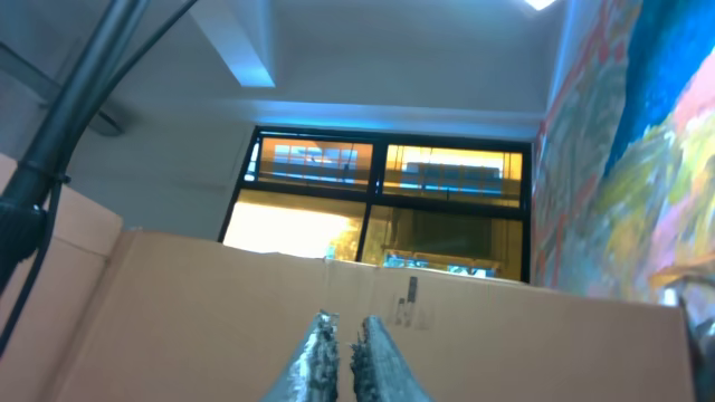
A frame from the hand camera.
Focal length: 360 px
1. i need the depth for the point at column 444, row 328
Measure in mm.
880
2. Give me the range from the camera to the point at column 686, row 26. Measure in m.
1.037
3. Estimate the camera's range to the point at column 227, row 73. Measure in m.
3.472
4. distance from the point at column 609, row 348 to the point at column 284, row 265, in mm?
812
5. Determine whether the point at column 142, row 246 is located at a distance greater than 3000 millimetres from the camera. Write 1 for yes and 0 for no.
0
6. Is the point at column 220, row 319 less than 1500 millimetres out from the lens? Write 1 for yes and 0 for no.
1
